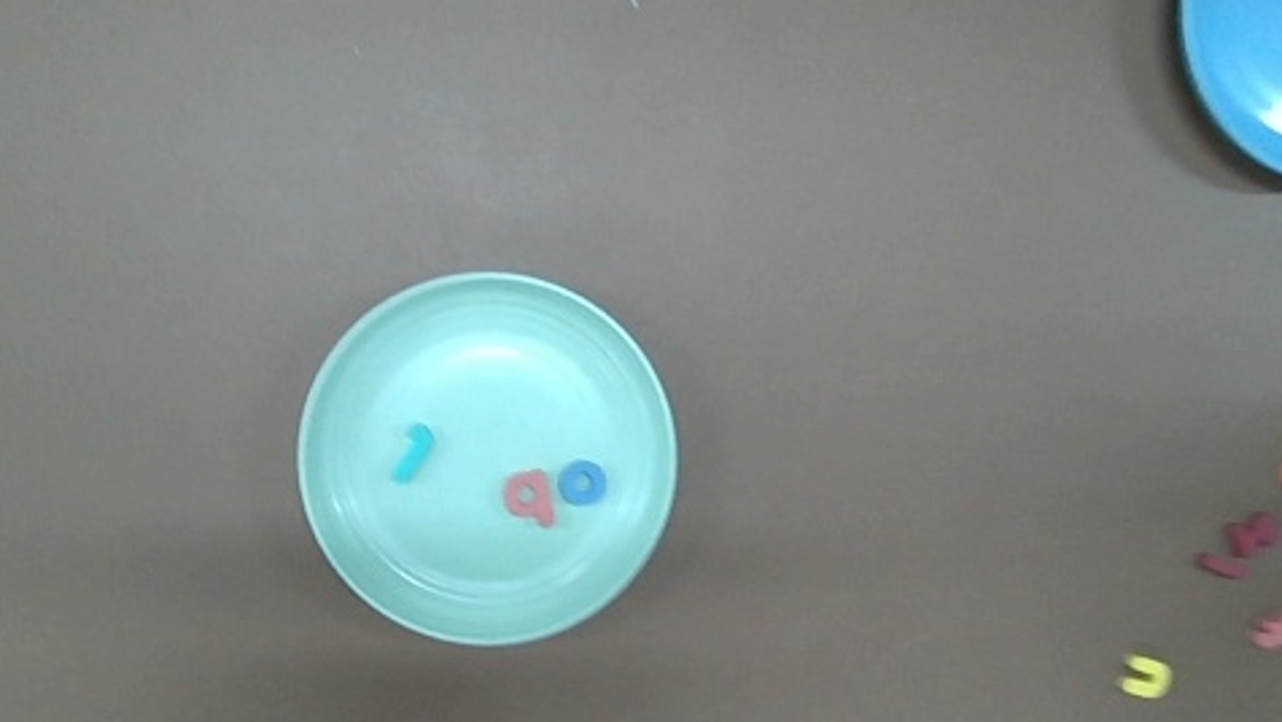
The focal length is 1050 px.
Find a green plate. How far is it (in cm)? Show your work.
Location: (486, 346)
Opposite edges: (297, 459), (677, 459)
Apparent span = 677 − 297 = 380 px
Actual span ≈ 20.0 cm
Depth = focal length × actual span / apparent span = 1050 × 20.0 / 380 = 55.3 cm
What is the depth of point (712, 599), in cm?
59.6
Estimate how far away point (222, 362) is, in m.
0.558
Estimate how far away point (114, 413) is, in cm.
55.6
